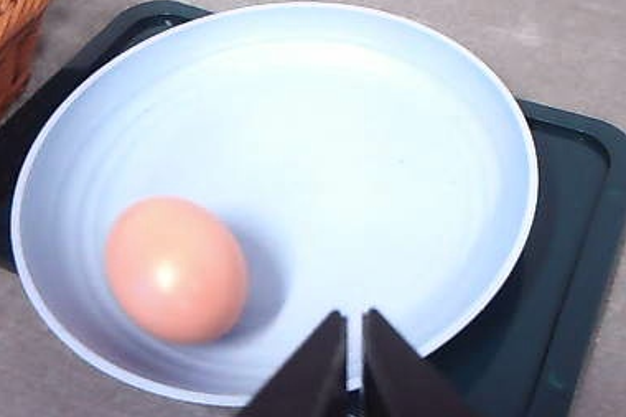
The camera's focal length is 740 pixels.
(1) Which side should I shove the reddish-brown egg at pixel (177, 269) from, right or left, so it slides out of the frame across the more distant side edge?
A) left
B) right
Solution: A
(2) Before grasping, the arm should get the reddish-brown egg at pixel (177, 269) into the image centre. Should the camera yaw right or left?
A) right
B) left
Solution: B
